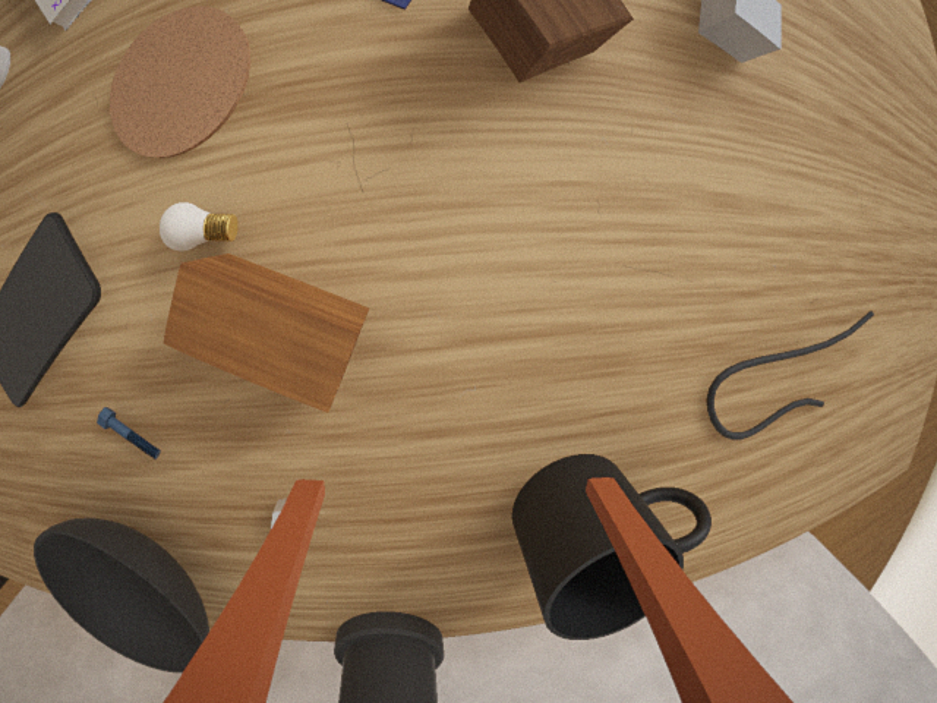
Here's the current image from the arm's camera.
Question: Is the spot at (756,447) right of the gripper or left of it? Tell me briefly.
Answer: The spot at (756,447)? right.

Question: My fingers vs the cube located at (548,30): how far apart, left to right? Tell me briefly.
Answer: Best guess: 4.2 centimeters right.

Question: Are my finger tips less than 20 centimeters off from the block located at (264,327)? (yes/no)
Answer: Yes.

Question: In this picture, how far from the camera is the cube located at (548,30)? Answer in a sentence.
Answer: The cube located at (548,30) sits about 13.1 centimeters away.

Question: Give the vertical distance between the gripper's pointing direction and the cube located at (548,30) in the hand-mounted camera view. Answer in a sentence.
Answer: You need 14.8 centimeters up.

